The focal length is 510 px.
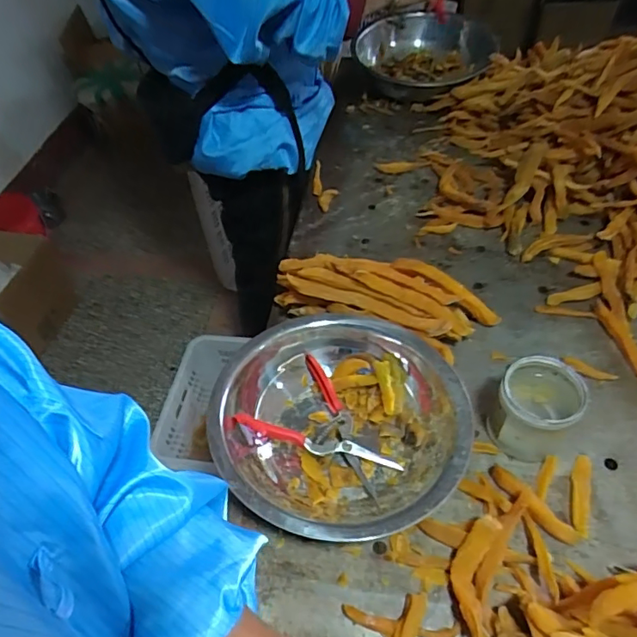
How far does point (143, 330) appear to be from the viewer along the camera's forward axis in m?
1.768

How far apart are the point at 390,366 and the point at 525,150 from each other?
50.0 cm

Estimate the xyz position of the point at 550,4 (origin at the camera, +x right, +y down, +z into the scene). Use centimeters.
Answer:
(101.2, -136.9, 230.0)

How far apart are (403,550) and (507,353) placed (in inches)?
11.70

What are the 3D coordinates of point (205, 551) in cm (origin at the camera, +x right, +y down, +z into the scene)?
(-6.8, 14.0, 30.1)

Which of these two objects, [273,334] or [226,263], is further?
[226,263]

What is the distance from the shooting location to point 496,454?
0.586 metres

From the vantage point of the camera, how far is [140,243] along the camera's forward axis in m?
2.064

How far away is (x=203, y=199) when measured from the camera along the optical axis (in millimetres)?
1604

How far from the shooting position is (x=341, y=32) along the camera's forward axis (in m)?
0.704

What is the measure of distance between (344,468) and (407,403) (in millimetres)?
114

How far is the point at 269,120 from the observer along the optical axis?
2.745ft

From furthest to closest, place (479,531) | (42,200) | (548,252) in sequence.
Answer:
1. (42,200)
2. (548,252)
3. (479,531)

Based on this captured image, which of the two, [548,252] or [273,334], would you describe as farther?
[548,252]

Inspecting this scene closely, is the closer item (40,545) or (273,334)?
(40,545)

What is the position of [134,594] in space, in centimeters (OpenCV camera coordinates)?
(-10.2, 15.3, 27.6)

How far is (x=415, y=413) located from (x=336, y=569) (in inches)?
7.77

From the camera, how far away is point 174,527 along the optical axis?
0.305 metres

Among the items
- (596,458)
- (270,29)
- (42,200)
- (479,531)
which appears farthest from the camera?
(42,200)

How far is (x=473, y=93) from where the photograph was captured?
3.404ft

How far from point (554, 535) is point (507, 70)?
0.904 m

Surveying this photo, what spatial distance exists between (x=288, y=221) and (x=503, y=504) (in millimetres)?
631

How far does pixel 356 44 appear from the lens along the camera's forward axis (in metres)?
1.178
